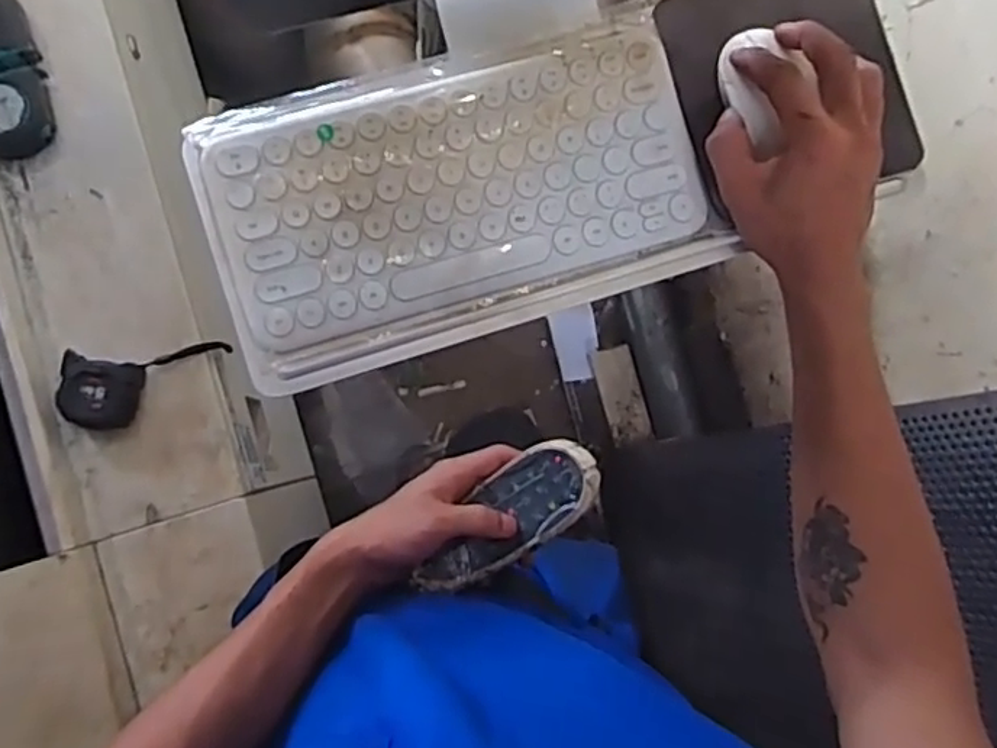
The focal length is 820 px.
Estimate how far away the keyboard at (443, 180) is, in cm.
49.0
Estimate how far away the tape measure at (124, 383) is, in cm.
76.8
